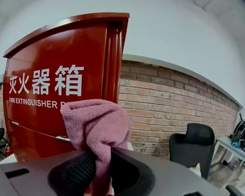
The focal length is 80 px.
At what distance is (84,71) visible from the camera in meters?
0.098

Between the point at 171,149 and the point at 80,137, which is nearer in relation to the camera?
the point at 80,137

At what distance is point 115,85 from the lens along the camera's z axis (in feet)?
0.354

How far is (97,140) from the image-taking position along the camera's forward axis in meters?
0.070

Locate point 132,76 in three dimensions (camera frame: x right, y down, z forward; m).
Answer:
(0.081, -0.172, 0.639)

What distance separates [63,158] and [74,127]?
0.120 feet

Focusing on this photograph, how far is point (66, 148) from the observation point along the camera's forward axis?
0.323 feet

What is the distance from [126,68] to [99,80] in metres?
0.578

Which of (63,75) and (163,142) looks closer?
(63,75)

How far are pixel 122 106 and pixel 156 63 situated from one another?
16.25 inches

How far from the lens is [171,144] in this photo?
55.0 centimetres

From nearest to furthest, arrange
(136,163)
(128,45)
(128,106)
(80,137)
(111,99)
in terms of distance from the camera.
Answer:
(136,163) < (80,137) < (111,99) < (128,45) < (128,106)

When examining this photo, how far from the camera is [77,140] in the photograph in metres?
0.077

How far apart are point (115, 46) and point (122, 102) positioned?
540 mm

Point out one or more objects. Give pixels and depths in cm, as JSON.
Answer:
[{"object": "cloth", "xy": [94, 122], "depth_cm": 8.3}]

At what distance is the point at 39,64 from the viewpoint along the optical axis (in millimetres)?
87

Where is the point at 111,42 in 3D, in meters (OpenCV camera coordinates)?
(-0.012, -0.081, 0.105)

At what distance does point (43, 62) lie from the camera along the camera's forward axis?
88 mm
